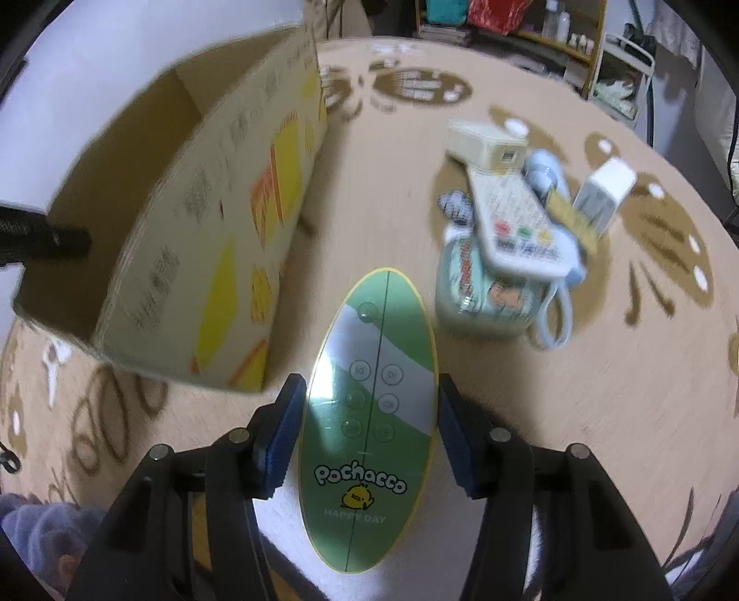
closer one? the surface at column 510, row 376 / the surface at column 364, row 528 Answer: The surface at column 364, row 528 is in front.
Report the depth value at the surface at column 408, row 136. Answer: That's 20.6 cm.
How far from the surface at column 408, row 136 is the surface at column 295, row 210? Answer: Around 11.8 cm, point to point.
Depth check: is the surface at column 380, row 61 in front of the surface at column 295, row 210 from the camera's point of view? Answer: No
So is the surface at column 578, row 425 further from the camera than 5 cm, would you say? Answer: Yes
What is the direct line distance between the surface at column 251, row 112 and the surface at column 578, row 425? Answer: Estimated: 22.2 cm.
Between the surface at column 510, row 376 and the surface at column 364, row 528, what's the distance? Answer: That's roughly 10.1 cm.
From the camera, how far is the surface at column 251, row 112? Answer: The surface at column 251, row 112 sits about 9.5 cm away.
